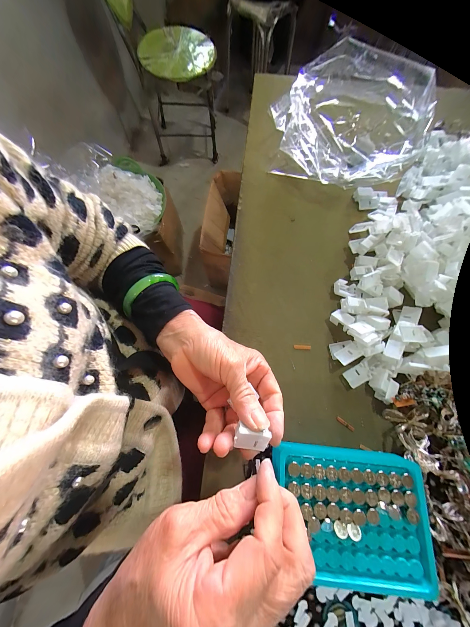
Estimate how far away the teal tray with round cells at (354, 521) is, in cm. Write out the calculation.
Endpoints: (278, 482), (424, 483)
Real size ~ 13.2 cm
Size in the image = sqrt((424 - 278)**2 + (483 - 482)**2) = 146 px
Focal length ~ 210 px
Distance = focal length * real size / size in the image = 210 * 13.2 / 146 = 19.0 cm
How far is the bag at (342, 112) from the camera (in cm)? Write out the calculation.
Endpoints: (269, 112), (434, 112)
Real size ~ 26.4 cm
Size in the image = 434 - 269 = 165 px
Distance = focal length * real size / size in the image = 210 * 26.4 / 165 = 33.6 cm
